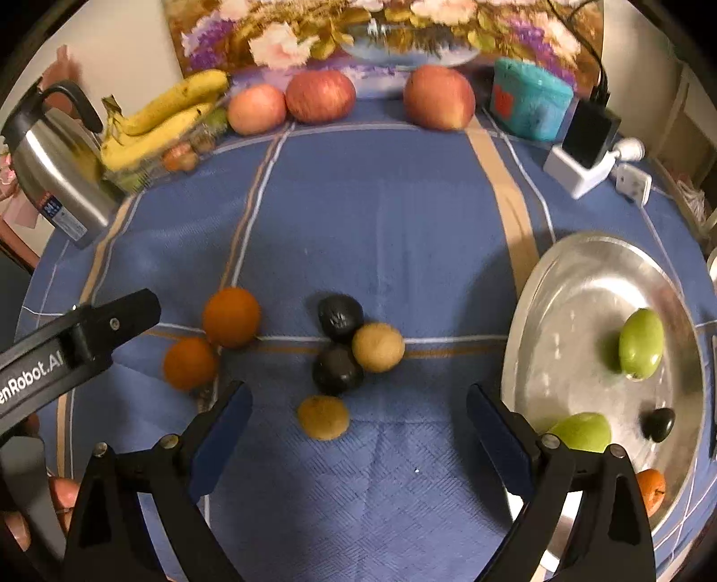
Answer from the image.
The spot at pixel (529, 233) and the spot at pixel (379, 400): which one is nearer to the camera?
Answer: spot at pixel (379, 400)
Distance of the spot at pixel (456, 210) from the lens (inches)?
Answer: 7.2
I'd like the distance from the camera to the spot at pixel (370, 454). Measure in inches.
Answer: 5.1
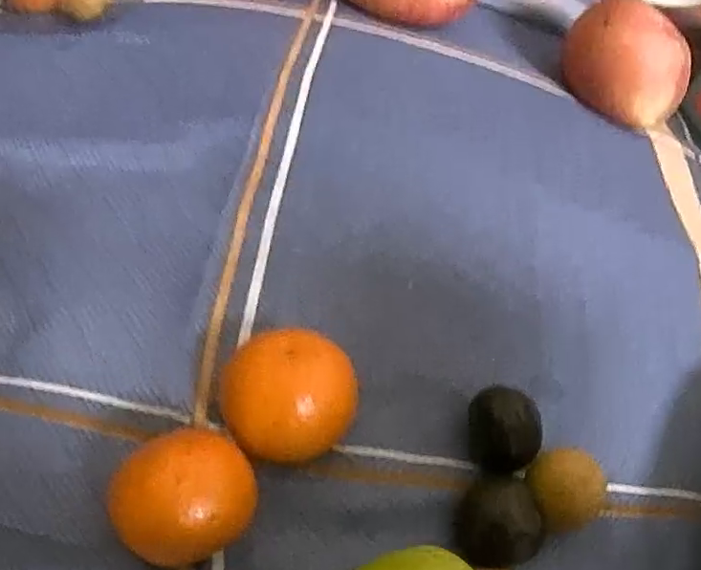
The spot at pixel (280, 251) and the spot at pixel (578, 178): which one is nearer to the camera?
Answer: spot at pixel (280, 251)
Distance of the spot at pixel (196, 361) from the lens (inches)?
Answer: 6.7
I'd like the distance from the camera to the spot at pixel (461, 503). Measure in inches.
Answer: 6.2
